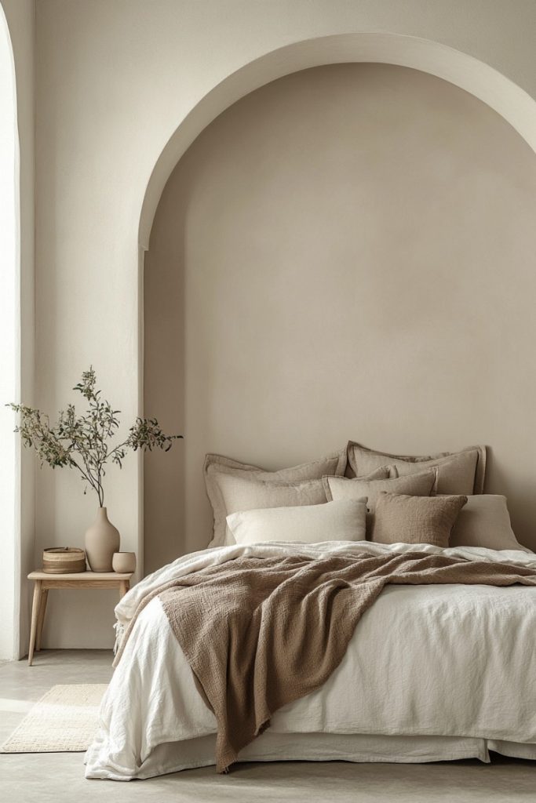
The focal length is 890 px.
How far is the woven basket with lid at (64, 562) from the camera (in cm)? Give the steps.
Endpoints: (42, 561), (86, 560)
True size ≈ 22.9 cm
Size in the image = √((86 − 42)² + (561 − 560)²) = 44 px
Depth = focal length × true size / size in the image = 890 × 22.9 / 44 = 463.2 cm
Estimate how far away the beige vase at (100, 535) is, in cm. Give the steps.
Endpoints: (102, 506), (102, 572)
True size ≈ 34.7 cm
Size in the image = 572 − 506 = 66 px
Depth = focal length × true size / size in the image = 890 × 34.7 / 66 = 467.9 cm
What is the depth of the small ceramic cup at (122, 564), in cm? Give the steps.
Endpoints: (111, 563), (136, 563)
True size ≈ 12.7 cm
Size in the image = 136 − 111 = 25 px
Depth = focal length × true size / size in the image = 890 × 12.7 / 25 = 452.1 cm
